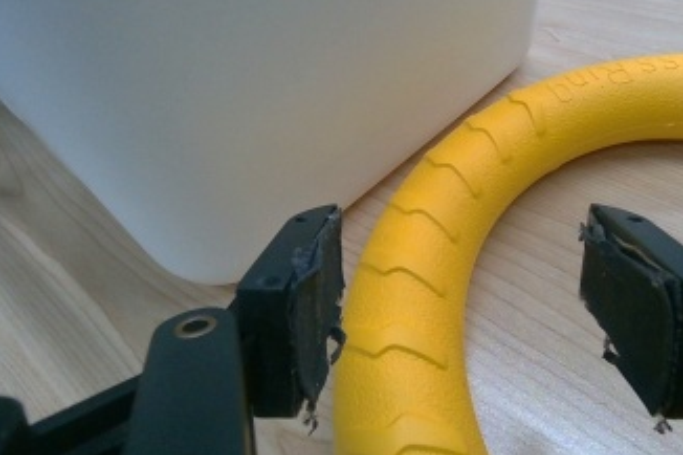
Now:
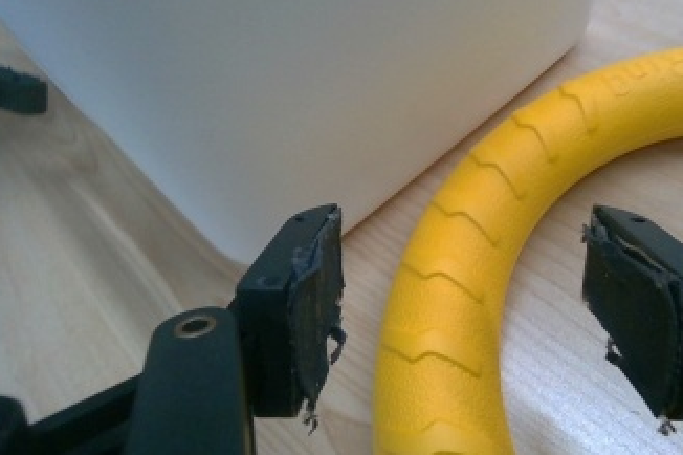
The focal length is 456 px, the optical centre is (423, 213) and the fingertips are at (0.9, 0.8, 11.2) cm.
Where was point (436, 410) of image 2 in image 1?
[402, 404]
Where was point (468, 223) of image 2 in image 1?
[426, 220]
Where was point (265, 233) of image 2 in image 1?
[220, 248]
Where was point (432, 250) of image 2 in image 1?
[391, 247]
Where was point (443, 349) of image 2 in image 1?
[406, 342]
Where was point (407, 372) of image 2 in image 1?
[370, 368]
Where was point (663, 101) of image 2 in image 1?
[603, 107]
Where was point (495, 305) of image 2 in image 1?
[457, 300]
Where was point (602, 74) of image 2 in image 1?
[546, 83]
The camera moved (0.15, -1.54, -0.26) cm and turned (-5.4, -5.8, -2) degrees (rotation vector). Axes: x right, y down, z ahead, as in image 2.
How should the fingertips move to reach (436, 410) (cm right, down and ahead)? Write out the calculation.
Same point in image 1: (402, 404)
Lens distortion: small
Without the rotation = (402, 404) rotated by (5.4, 5.8, 2) degrees = (442, 355)
Disparity in y = 355 − 410 = -55 px
Pixels from centre = 355 − 213 = 142 px
Depth = (focal length × move down − pixels from centre × move ahead) ÷ disparity = (456 × (-1.54) − 142 × (-0.26)) ÷ (-55) = (-702.24 − (-36.92)) ÷ (-55) = -665.32 ÷ (-55) = 12.1 cm
Right of the camera = (x − centre x) × depth ÷ focal length = (436 − 423) × 12.1 ÷ 456 = 0.3 cm
Down from the camera = (y − centre y) × depth ÷ focal length = (410 − 213) × 12.1 ÷ 456 = 5.2 cm
Offset = (right, down, depth) − fingertips = (0.3, 5.2, 12.1) − (0.9, 0.8, 11.2) = (-0.6, 4.4, 0.9) cm
Between the fingers? no
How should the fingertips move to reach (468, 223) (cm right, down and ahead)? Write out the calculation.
Same point in image 1: (426, 220)
Lens distortion: small
Without the rotation = (426, 220) rotated by (5.4, 5.8, 2) degrees = (473, 178)
Disparity in y = 178 − 223 = -45 px
Pixels from centre = 178 − 213 = -35 px
Depth = (focal length × move down − pixels from centre × move ahead) ÷ disparity = (456 × (-1.54) − (-35) × (-0.26)) ÷ (-45) = (-702.24 − 9.1) ÷ (-45) = -711.34 ÷ (-45) = 15.8 cm
Right of the camera = (x − centre x) × depth ÷ focal length = (468 − 423) × 15.8 ÷ 456 = 1.6 cm
Down from the camera = (y − centre y) × depth ÷ focal length = (223 − 213) × 15.8 ÷ 456 = 0.3 cm
Offset = (right, down, depth) − fingertips = (1.6, 0.3, 15.8) − (0.9, 0.8, 11.2) = (0.7, -0.5, 4.6) cm
Between the fingers? no
